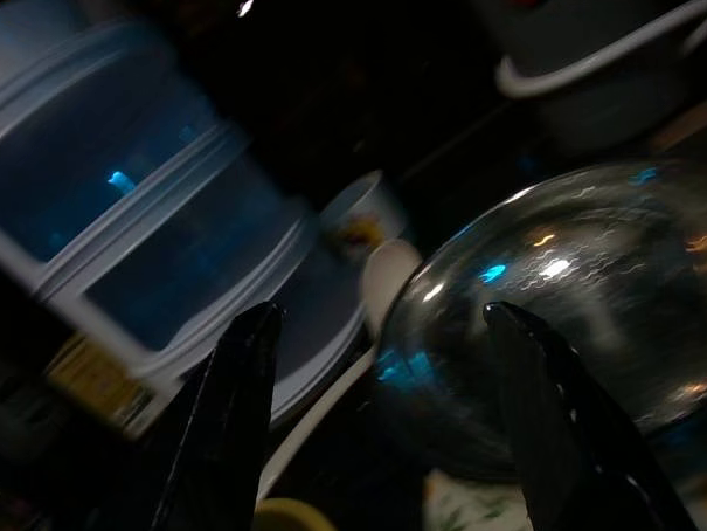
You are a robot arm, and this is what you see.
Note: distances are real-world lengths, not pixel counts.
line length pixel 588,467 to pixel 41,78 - 15.9 inches.
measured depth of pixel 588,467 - 2.6 inches.
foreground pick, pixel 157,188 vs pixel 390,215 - Pixel 157,188.
